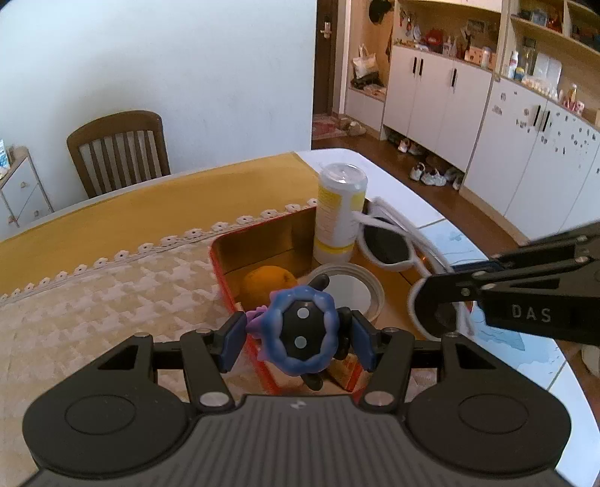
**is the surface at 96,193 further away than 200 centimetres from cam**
no

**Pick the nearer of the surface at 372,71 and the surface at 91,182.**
the surface at 91,182

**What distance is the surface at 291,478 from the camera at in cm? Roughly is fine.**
about 4 centimetres

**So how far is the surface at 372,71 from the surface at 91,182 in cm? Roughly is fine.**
about 278 centimetres

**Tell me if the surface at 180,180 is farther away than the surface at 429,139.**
no

